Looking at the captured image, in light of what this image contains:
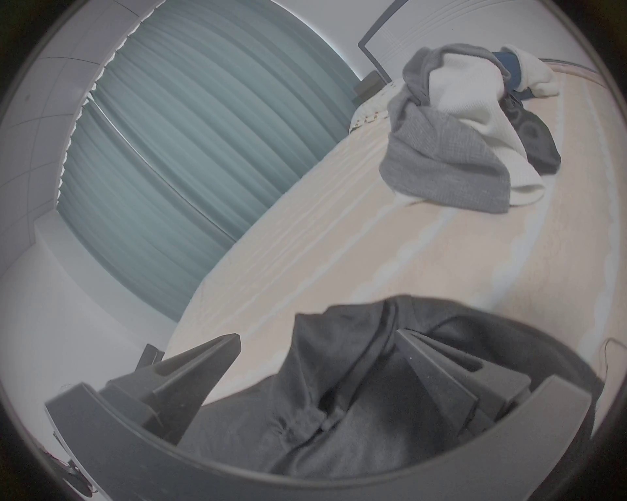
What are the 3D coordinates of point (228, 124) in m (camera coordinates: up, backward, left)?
(0.948, -1.006, 0.632)

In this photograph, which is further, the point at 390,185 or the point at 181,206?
the point at 181,206

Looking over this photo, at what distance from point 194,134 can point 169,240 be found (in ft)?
3.286

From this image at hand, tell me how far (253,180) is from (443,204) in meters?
1.360

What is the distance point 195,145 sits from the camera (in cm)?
102.3

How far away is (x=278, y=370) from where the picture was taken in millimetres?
150

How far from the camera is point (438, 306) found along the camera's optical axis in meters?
0.094

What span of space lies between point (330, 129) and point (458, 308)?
1.477 meters

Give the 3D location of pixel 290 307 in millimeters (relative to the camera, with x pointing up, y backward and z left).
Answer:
(-74, -215, 30)

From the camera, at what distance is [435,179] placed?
134 millimetres

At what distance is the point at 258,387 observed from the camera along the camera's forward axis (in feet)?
0.477

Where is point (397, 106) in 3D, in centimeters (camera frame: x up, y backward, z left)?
(18.3, -15.9, -10.7)

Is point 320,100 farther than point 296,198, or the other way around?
point 320,100

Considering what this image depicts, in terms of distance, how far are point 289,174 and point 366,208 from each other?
47.10 inches

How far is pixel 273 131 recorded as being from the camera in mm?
1096

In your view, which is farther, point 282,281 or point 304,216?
point 304,216

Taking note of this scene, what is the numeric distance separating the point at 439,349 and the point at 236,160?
1.472 metres

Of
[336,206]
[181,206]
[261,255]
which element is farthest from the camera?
[181,206]

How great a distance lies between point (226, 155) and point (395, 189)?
1371 millimetres

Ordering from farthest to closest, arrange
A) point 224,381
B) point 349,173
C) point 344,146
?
point 344,146
point 349,173
point 224,381

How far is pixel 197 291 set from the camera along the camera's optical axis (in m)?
1.092

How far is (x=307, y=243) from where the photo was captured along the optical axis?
30.5 centimetres

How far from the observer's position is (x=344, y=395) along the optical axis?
3.63 inches
